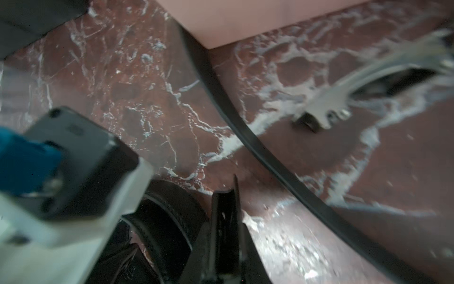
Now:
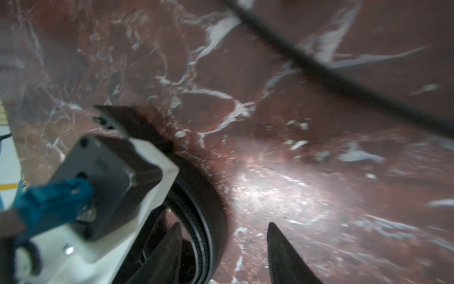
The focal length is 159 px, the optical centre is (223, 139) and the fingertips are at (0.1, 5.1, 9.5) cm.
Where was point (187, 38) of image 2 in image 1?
[198, 142]
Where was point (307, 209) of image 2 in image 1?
out of view
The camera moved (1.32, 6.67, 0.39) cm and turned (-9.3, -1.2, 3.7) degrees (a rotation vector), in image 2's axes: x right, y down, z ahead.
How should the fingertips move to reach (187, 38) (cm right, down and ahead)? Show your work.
Same point in image 1: (198, 142)
Lens distortion: small, but non-square pixels can throw off triangulation
Estimated depth: about 15.0 cm
Right of the camera: about -3.4 cm
Down from the camera: about -8.8 cm
From the fingertips = (right, down, depth) - fingertips = (-3.4, -8.8, 15.0) - (0.1, 5.1, 9.5) = (-3.5, -13.9, 5.5) cm
Would closing now pinch that exact spot? no
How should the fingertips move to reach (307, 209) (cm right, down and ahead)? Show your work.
Same point in image 1: out of view, so can't triangulate
Estimated depth: about 13.7 cm
Right of the camera: about 7.2 cm
Down from the camera: about 5.6 cm
From the fingertips = (right, down, depth) - fingertips = (7.2, 5.6, 13.7) - (0.1, 5.1, 9.5) = (7.1, 0.5, 4.2) cm
Would closing now pinch that exact spot? no
